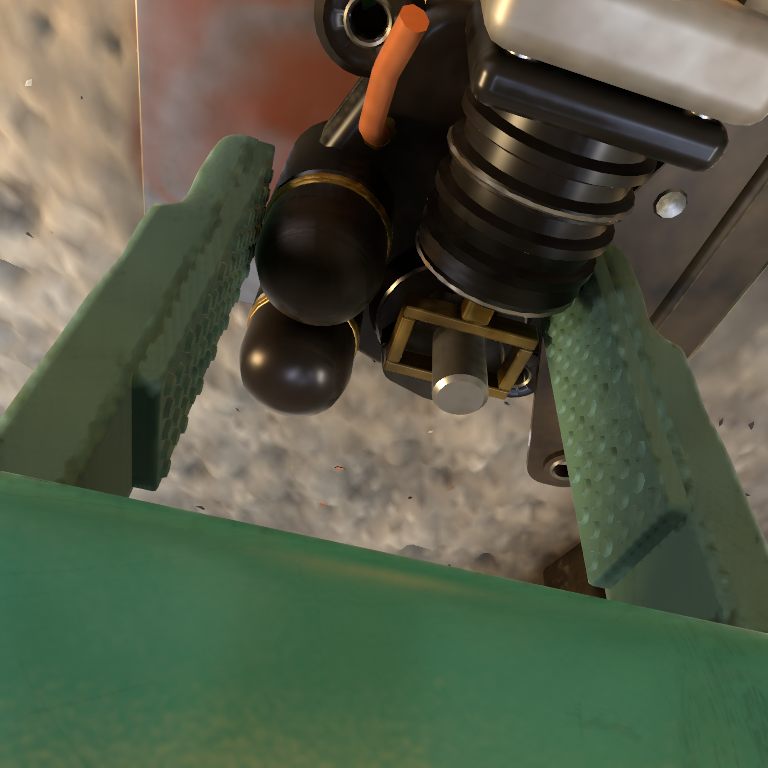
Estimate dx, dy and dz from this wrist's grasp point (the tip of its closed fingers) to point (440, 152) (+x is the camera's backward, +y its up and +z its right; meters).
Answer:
(0.010, 0.012, 0.004)

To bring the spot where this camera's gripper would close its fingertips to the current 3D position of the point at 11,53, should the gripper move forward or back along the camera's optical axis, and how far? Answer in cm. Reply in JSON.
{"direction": "forward", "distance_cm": 2.0}

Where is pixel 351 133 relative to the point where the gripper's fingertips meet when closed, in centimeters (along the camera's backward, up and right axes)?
(1.1, 1.5, -1.5)

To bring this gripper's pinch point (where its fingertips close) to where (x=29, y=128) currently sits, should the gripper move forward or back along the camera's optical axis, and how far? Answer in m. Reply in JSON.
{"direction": "forward", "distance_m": 0.033}

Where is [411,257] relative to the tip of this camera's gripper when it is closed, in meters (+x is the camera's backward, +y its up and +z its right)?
(-0.005, -0.007, -0.001)

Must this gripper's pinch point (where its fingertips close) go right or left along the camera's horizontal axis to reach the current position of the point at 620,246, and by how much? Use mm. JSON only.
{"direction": "right", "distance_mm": 44}

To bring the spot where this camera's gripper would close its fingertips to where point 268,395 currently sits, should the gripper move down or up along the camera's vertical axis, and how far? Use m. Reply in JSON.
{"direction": "down", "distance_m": 0.039}

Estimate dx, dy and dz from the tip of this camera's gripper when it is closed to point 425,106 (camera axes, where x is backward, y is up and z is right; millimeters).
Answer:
(16, 18, 0)

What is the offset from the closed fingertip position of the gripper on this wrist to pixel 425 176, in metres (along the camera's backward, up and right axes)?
(0.006, 0.008, 0.001)

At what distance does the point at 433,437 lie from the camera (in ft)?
0.815

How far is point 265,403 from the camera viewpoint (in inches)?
5.58

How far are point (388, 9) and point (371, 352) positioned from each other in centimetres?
8.1

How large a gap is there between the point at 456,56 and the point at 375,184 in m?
0.028

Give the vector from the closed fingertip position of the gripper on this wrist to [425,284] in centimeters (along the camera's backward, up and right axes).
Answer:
(-0.5, -1.4, 0.2)

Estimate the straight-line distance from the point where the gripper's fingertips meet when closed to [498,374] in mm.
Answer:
39

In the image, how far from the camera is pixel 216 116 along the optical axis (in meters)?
0.156

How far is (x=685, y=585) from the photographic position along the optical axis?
0.080 m

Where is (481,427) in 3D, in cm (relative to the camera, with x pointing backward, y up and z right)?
(-24.0, -1.6, 3.7)

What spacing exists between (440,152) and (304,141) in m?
0.031

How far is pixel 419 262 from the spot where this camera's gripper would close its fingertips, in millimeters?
9
